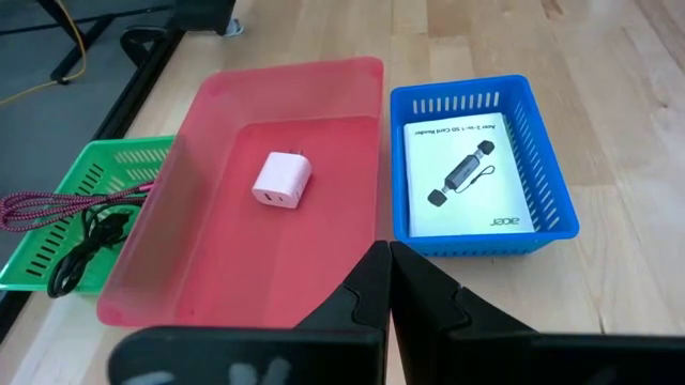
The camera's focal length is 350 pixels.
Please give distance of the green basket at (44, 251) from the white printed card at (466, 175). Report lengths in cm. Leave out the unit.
36.2
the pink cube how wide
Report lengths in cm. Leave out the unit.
4.4
